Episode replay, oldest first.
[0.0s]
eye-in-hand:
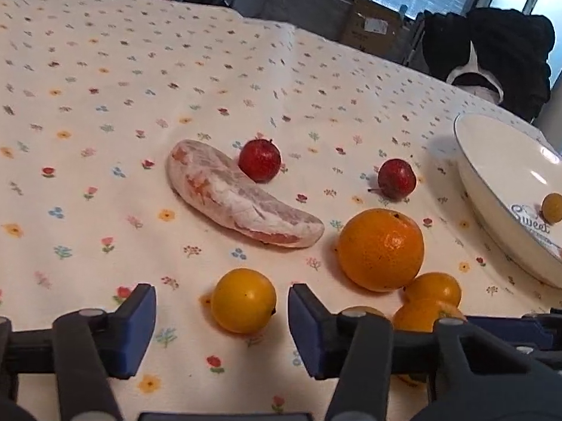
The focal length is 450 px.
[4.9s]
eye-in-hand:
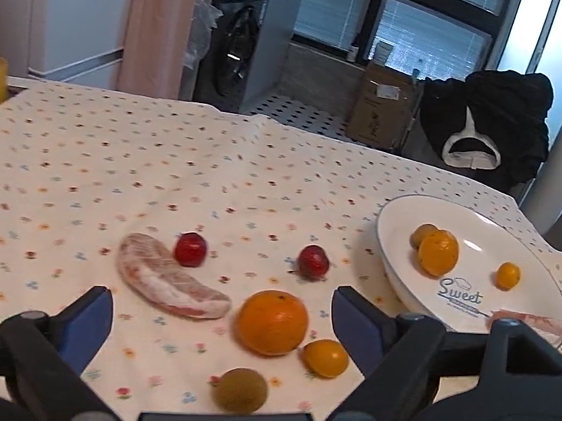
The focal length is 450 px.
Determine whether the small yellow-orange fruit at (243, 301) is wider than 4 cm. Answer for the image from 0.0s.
No.
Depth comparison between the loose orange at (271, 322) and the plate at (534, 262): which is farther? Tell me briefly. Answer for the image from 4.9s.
The plate is further away.
